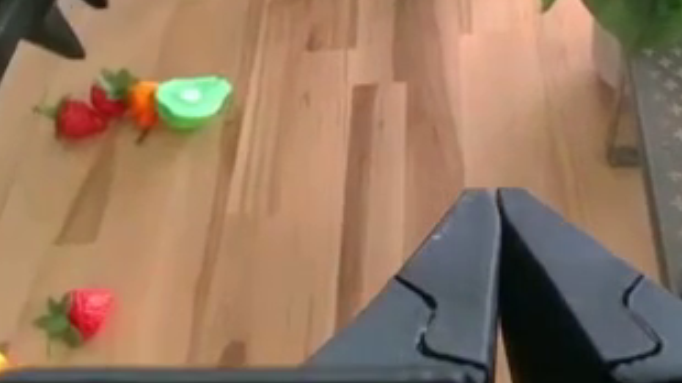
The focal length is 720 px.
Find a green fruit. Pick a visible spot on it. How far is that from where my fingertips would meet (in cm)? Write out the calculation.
Where the fingertips would meet: pixel (504, 210), depth ≈ 10.9 cm
Green fruit: pixel (190, 100), depth ≈ 55.7 cm
Forward = object depth - fingertip depth = 55.7 - 10.9 = 44.8 cm
Right of the fingertips ≈ -20.2 cm
Down from the fingertips ≈ -1.0 cm
Distance = √(forward² + right² + down²) = √(44.8² + (-20.2)² + (-1.0)²) = 49.2 cm
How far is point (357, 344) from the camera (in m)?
0.061
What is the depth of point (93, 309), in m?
0.460
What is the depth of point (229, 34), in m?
0.629
